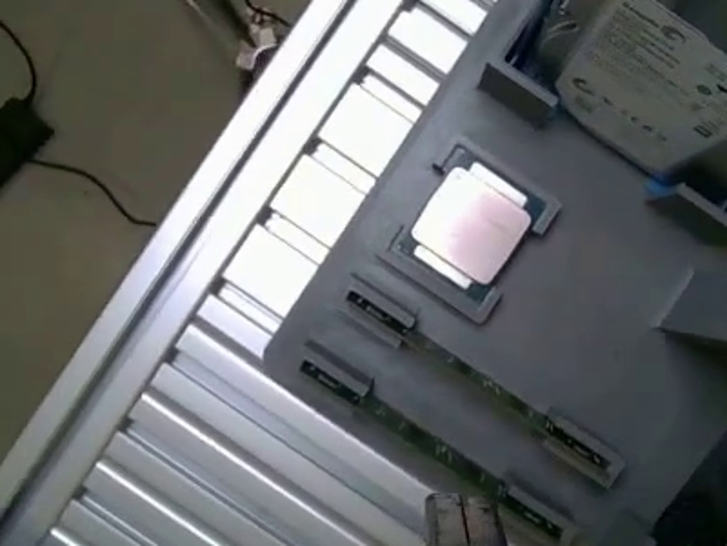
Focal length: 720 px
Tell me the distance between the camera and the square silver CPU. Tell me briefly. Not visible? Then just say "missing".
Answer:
Somewhere near 312 millimetres.
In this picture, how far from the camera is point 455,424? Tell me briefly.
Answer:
About 325 millimetres from the camera.
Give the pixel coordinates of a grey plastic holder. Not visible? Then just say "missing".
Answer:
622,295
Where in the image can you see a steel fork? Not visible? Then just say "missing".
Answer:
missing
